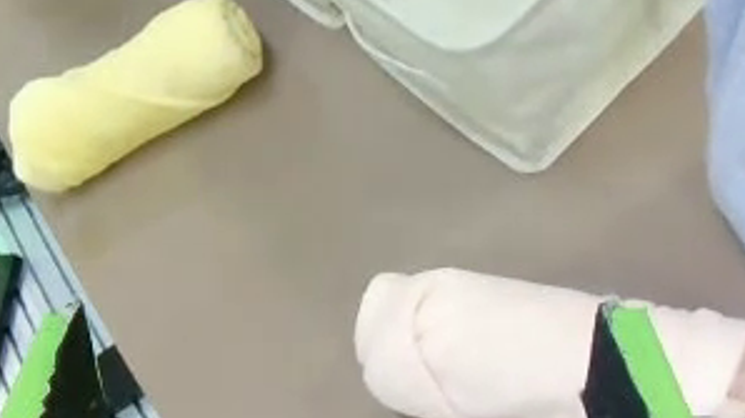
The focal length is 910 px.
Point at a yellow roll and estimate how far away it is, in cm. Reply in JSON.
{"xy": [76, 123], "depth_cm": 72.0}
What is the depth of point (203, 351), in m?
0.631
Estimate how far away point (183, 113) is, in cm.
73.2
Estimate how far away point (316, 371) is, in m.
0.587
